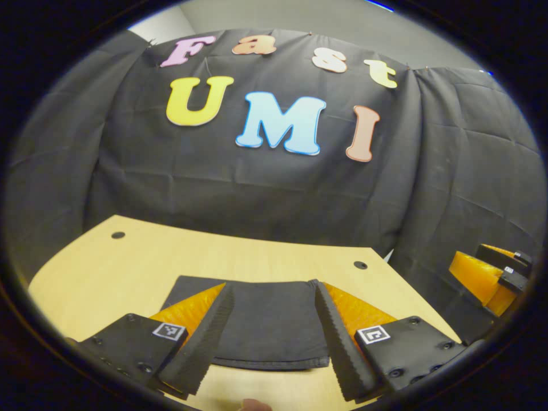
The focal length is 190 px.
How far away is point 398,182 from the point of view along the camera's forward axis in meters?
0.88

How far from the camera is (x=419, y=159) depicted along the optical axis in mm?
867

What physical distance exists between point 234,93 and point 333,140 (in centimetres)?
52.5

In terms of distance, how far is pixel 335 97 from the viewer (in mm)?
726

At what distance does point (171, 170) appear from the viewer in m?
0.74

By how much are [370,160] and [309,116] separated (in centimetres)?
38.6

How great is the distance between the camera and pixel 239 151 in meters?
0.75

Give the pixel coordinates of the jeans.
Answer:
(267, 319)

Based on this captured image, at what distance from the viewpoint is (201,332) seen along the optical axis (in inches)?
2.41

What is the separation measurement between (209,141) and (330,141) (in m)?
0.54

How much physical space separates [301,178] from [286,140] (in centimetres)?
20.9

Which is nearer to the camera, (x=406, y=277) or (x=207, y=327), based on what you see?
(x=207, y=327)

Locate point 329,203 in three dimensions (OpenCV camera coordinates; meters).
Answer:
(0.258, -0.011, 0.828)

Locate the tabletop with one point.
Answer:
(96, 274)

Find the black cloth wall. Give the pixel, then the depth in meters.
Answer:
(260, 194), 0.786 meters

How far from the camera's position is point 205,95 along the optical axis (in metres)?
0.68

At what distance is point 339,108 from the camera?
73.9 centimetres

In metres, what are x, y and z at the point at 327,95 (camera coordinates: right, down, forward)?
(0.266, -0.621, 0.720)
